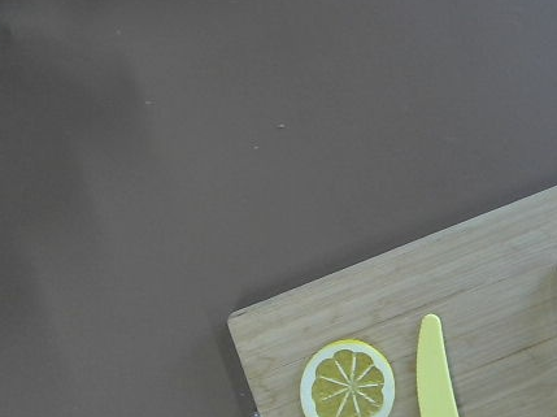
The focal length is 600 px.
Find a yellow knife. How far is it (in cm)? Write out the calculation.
Position in the image: (438, 404)
Opposite edges: (419, 405), (453, 397)
Apparent size = sqrt((453 - 419)**2 + (405 - 397)**2) = 35 px
Real size ~ 2.1 cm
Distance from the camera = focal length * real size / apparent size = 600 * 2.1 / 35 = 36.0 cm
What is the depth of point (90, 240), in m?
0.40
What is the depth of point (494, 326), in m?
0.38
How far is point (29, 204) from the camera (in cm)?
39.7
